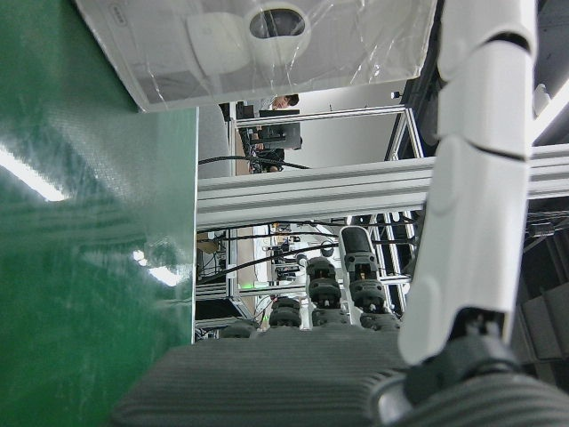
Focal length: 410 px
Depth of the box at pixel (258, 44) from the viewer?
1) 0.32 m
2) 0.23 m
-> 2
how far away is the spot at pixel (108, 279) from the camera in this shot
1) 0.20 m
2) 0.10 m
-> 1
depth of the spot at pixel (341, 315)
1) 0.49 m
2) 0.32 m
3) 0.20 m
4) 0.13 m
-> 3
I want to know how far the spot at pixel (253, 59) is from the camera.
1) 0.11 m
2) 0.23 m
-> 2
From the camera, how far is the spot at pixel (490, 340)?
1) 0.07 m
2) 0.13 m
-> 1
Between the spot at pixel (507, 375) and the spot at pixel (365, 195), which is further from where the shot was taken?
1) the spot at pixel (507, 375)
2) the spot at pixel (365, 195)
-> 2
